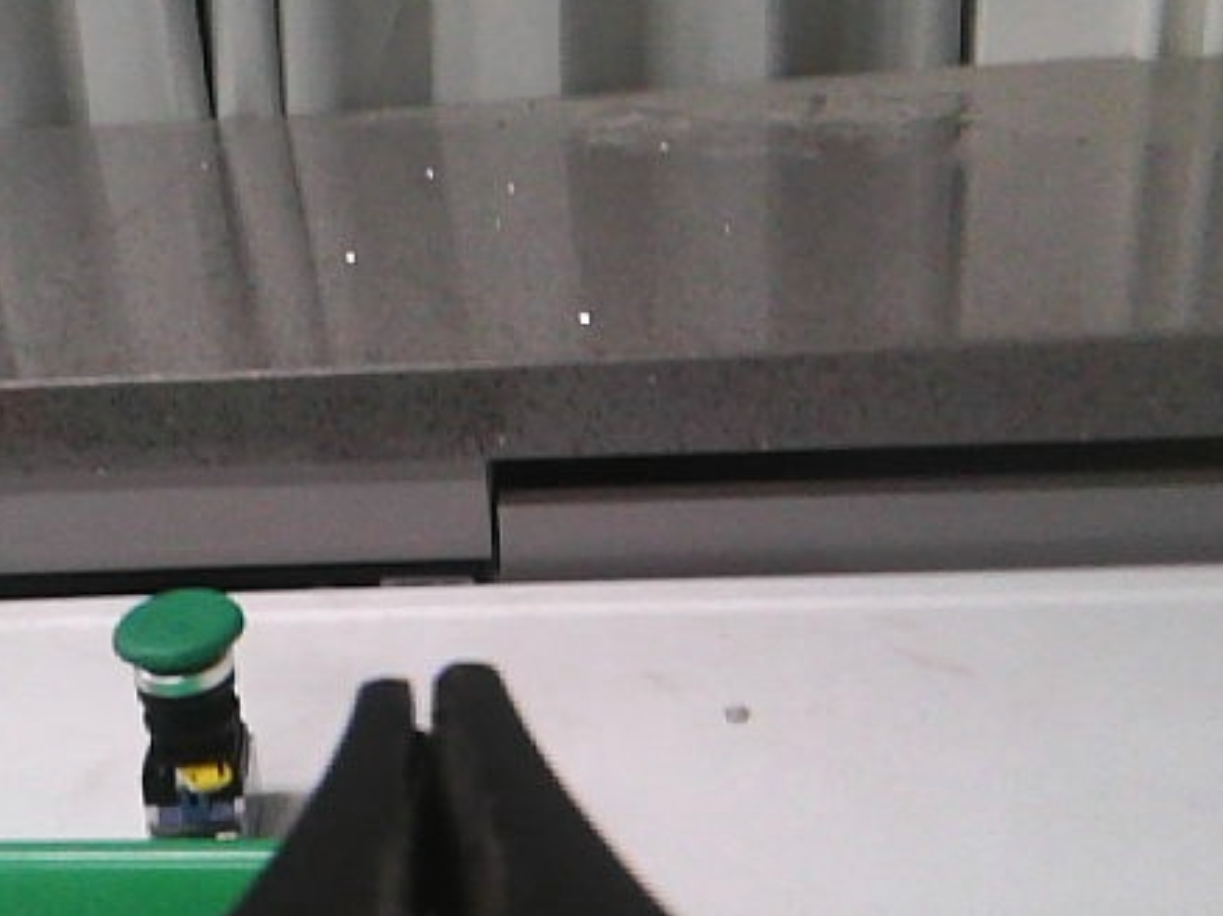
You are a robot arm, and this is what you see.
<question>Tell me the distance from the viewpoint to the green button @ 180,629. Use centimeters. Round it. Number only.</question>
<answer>40</answer>
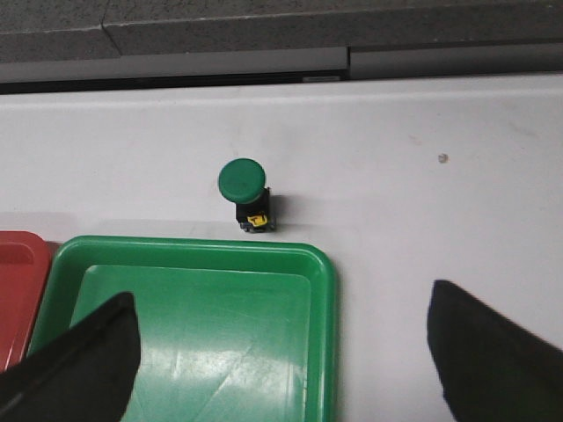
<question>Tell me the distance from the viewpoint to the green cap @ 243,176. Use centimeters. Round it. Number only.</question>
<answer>34</answer>
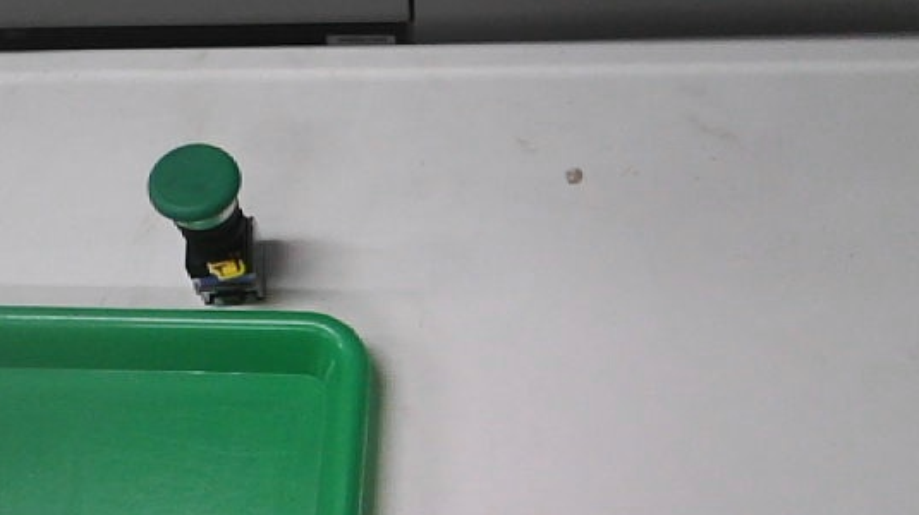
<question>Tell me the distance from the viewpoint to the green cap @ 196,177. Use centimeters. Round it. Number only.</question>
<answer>35</answer>
